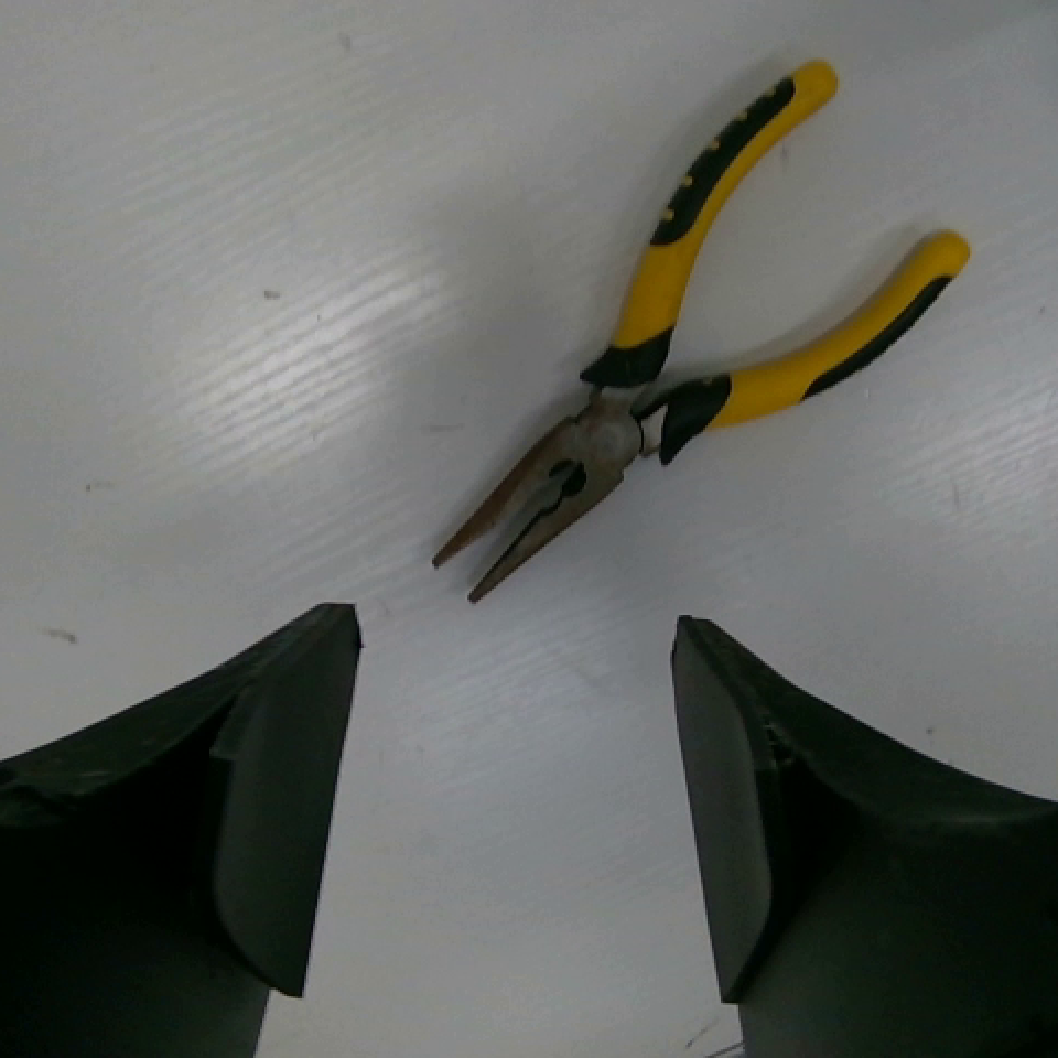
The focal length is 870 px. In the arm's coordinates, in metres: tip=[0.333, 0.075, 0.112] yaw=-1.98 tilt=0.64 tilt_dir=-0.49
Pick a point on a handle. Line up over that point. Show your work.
Handle: pixel (635, 358)
Spot straight below the gripper: (504, 516)
Error right in the image ≈ 0.033 m
Error up in the image ≈ 0.044 m
Image right, in the arm's axes = (cos(yaw), sin(yaw)) = (cos(-1.98), sin(-1.98)) = (-0.398, -0.917)
Image up, in the arm's axes = (-sin(yaw), cos(yaw)) = (0.917, -0.398)
Move = error right * image right + error up * image up = 0.033 * (-0.398, -0.917) + 0.044 * (0.917, -0.398) = (0.027, -0.048) m
Target = tip + move = (0.333, 0.075) + (0.027, -0.048) = (0.360, 0.027) m
Distance to move = sqrt(0.027^2 + (-0.048)^2) = 0.055 m
Lined up already (within 0.02 m)? 0.055 >= 0.02, so no
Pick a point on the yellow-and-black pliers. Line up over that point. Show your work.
Yellow-and-black pliers: pixel (576, 463)
Spot straight below the gripper: (504, 516)
Error right in the image ≈ 0.020 m
Error up in the image ≈ 0.014 m
Image right, in the arm's axes = (cos(yaw), sin(yaw)) = (cos(-1.98), sin(-1.98)) = (-0.398, -0.917)
Image up, in the arm's axes = (-sin(yaw), cos(yaw)) = (0.917, -0.398)
Move = error right * image right + error up * image up = 0.020 * (-0.398, -0.917) + 0.014 * (0.917, -0.398) = (0.005, -0.024) m
Target = tip + move = (0.333, 0.075) + (0.005, -0.024) = (0.338, 0.051) m
Distance to move = sqrt(0.005^2 + (-0.024)^2) = 0.025 m
Lined up already (within 0.02 m)? 0.025 >= 0.02, so no
